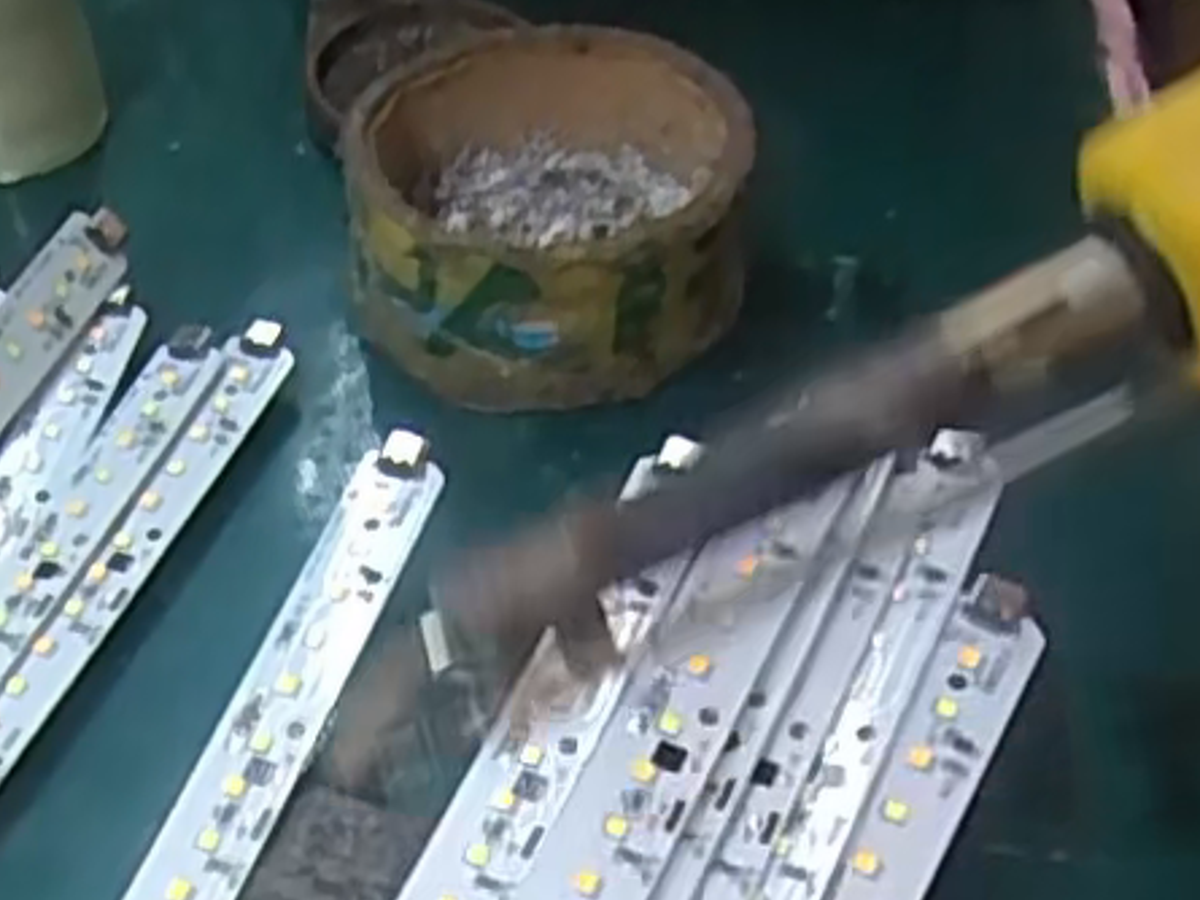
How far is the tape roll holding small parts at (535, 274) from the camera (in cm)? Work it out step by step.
Opposite edges: (339, 159), (757, 159)
Actual span ~ 9.4 cm
Apparent span = 757 - 339 = 418 px
Focal length ~ 1540 px
Depth = focal length * actual span / apparent span = 1540 * 9.4 / 418 = 34.6 cm
